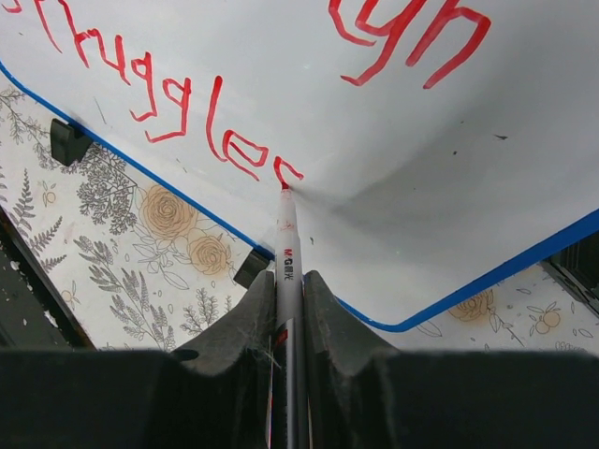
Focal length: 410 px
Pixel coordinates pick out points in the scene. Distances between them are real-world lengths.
need distance the point at 267,295 to the point at 330,313
Answer in a sentence.
Answer:
A straight line from the point at 267,295 to the point at 330,313 would be 2.3 centimetres long.
Between the point at 307,229 and the point at 330,313, which is at greater depth? Answer in a sentence.
Answer:
Between the point at 307,229 and the point at 330,313, the greater distance from the camera belongs to the point at 307,229.
Depth to the point at 267,295, please. Answer in a sentence.
Answer:
In camera coordinates, the point at 267,295 has a depth of 11.5 centimetres.
Judge whether the point at 541,339 lies more than 55 centimetres away from the camera. Yes or no?
Answer:
No.
From the camera, how far is the point at 7,58? Answer in a sentence.
Answer:
The estimated depth of the point at 7,58 from the camera is 23.4 centimetres.
